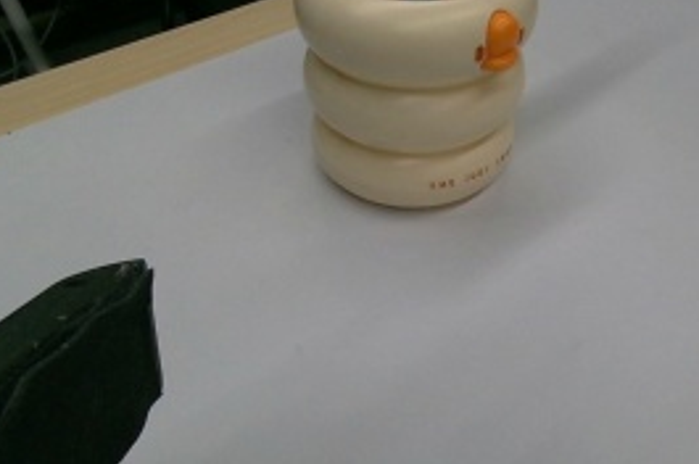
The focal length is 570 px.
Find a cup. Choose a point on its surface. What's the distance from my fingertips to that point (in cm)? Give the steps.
Where the fingertips would meet: at (447, 317), depth ~ 11.4 cm
Cup: at (412, 61), depth ~ 21.6 cm
Ahead = object depth - fingertip depth = 21.6 - 11.4 = 10.2 cm
Right of the fingertips ~ -0.4 cm
Down from the fingertips ~ -9.0 cm
Total distance = sqrt(ahead**2 + right**2 + down**2) = sqrt(10.2**2 + (-0.4)**2 + (-9.0)**2) = 13.6 cm
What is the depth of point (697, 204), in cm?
28.5
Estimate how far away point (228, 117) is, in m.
0.332
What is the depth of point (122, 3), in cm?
177.0
